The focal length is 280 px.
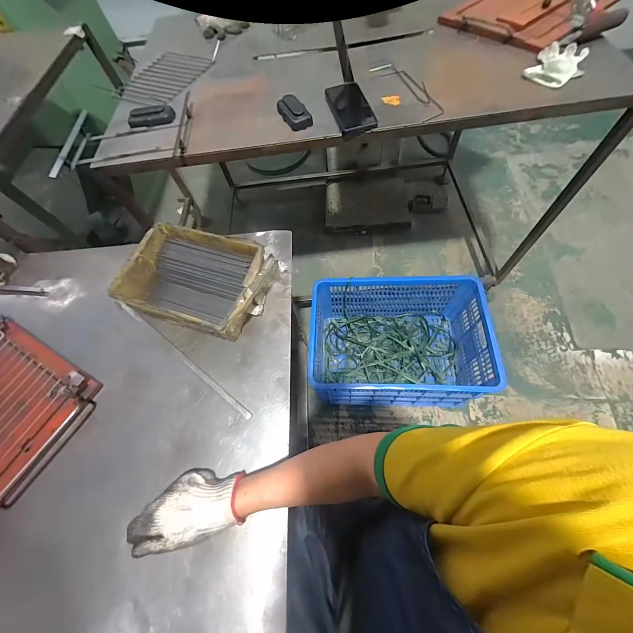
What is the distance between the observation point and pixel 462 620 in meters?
0.161

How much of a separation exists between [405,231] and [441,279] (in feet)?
1.750

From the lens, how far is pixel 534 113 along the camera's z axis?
0.592m

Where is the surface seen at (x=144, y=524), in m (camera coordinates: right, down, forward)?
(-0.216, 0.261, 0.357)

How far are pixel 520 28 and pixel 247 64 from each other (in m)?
0.699

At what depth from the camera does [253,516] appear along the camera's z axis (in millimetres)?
406

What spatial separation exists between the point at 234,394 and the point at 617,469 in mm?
450

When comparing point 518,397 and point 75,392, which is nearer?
point 75,392

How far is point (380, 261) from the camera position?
1.432m

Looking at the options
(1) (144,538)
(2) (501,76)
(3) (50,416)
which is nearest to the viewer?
(1) (144,538)

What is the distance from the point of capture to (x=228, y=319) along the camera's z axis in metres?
0.465

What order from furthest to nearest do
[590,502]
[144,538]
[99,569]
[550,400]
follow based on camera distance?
[550,400] > [99,569] > [144,538] > [590,502]

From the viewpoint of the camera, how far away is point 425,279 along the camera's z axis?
1107 millimetres

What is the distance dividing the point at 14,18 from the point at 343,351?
1900 mm

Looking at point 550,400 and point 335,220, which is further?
point 335,220

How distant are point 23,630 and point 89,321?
0.463 meters

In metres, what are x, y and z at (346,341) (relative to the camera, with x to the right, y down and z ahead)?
(0.127, 0.108, 1.221)

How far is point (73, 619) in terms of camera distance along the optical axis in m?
0.382

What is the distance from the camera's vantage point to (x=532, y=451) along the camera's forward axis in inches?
6.69

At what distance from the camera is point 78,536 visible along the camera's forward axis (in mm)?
421

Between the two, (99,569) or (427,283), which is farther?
(427,283)

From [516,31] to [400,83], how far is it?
1.059ft

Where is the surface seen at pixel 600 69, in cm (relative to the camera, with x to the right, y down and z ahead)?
(59.8, -52.0, 59.8)
